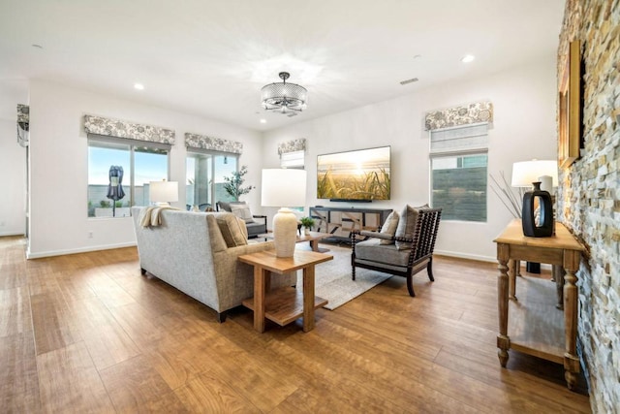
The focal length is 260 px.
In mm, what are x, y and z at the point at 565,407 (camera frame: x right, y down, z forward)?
(1281, 1006, 1311)

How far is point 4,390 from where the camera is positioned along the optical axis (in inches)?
56.4

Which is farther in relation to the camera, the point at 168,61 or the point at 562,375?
the point at 168,61

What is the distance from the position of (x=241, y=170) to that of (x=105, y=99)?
10.7 ft

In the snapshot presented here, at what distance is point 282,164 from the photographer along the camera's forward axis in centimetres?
737

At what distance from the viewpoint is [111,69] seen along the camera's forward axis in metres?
3.93

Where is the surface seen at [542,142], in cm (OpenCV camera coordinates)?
(332, -93, 372)

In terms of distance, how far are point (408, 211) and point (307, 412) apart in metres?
2.12

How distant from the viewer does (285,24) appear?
9.48 feet

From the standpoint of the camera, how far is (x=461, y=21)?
2.84 metres

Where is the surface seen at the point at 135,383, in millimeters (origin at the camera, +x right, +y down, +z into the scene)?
(-999, 1007, 1491)

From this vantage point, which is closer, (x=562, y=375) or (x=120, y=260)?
(x=562, y=375)

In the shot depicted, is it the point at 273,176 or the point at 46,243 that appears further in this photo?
the point at 46,243

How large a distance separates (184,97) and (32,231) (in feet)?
11.2

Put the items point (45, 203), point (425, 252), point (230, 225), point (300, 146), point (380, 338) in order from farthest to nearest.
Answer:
point (300, 146), point (45, 203), point (425, 252), point (230, 225), point (380, 338)

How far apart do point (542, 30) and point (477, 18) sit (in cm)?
95

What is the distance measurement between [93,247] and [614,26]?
6.77m

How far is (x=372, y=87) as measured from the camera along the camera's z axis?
4609 mm

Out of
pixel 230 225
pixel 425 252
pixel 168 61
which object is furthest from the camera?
pixel 168 61

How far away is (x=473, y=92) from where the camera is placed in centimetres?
426

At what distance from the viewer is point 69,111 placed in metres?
4.64

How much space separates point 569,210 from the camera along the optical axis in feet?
7.57

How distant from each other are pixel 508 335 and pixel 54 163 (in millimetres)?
6567
